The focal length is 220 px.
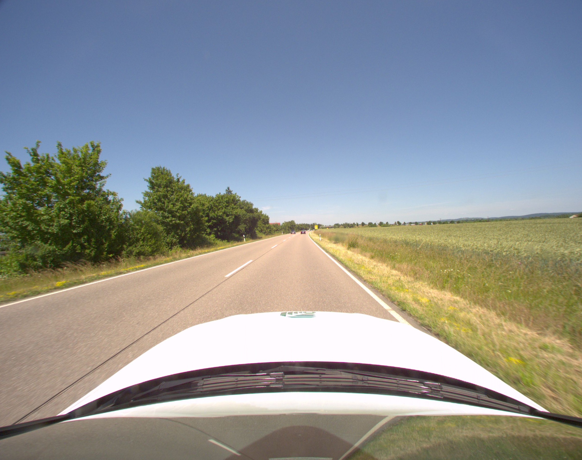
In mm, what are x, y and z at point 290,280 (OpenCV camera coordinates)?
(-134, 1551, 6597)

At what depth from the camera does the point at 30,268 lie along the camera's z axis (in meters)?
10.2

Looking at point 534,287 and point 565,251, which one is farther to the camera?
point 565,251

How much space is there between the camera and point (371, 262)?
1082cm

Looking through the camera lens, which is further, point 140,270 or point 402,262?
point 402,262

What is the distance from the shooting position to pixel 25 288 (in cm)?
708

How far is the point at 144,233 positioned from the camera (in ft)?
47.2

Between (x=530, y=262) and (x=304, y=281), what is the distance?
7613 millimetres

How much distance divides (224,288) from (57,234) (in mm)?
10152

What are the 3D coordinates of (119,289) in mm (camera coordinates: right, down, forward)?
(-4816, 1637, 5982)

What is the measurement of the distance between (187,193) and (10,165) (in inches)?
464

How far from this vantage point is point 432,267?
29.3 feet

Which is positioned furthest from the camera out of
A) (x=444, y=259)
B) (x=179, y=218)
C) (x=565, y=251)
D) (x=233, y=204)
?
(x=233, y=204)

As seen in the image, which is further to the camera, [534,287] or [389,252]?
[389,252]

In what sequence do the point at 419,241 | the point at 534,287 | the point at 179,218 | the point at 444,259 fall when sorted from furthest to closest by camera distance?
the point at 179,218 → the point at 419,241 → the point at 444,259 → the point at 534,287

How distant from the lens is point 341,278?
6.76 metres

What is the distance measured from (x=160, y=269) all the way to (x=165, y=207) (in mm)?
11607

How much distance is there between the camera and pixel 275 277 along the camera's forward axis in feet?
23.0

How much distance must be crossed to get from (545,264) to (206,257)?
49.5 feet

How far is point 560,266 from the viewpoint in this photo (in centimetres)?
627

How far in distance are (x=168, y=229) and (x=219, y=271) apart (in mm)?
14557

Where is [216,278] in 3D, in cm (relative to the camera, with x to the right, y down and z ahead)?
(-253, 158, 702)

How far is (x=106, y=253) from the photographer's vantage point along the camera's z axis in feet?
38.8
